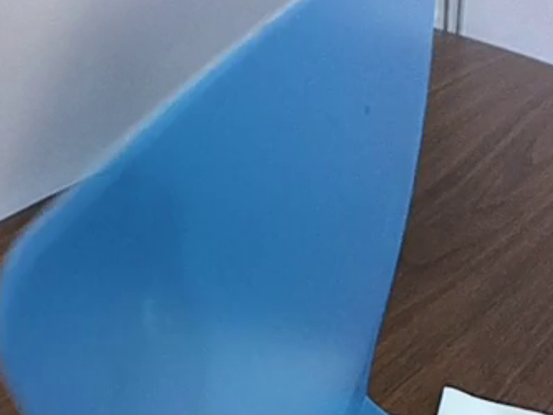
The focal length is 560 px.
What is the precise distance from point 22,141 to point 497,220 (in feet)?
1.269

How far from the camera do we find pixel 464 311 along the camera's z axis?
13.17 inches

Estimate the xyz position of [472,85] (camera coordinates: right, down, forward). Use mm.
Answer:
(223, -138, 603)

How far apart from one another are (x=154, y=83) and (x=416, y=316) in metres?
0.323

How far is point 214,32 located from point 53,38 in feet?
0.557

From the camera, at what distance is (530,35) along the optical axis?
0.749 metres

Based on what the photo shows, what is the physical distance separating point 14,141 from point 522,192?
1.382 feet

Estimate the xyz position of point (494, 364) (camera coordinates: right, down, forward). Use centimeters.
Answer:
(12.7, 8.8, 30.0)

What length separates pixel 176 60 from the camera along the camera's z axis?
0.520 meters

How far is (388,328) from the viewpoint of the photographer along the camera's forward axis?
32.8 cm

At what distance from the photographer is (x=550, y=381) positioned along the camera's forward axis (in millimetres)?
287

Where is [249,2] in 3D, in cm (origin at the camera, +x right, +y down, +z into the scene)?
(-2.5, -21.1, 55.3)

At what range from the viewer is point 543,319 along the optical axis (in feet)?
1.062

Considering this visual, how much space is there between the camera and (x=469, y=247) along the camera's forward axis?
0.383 metres

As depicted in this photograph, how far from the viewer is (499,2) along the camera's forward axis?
0.763 meters

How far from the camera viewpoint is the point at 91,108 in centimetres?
47.4
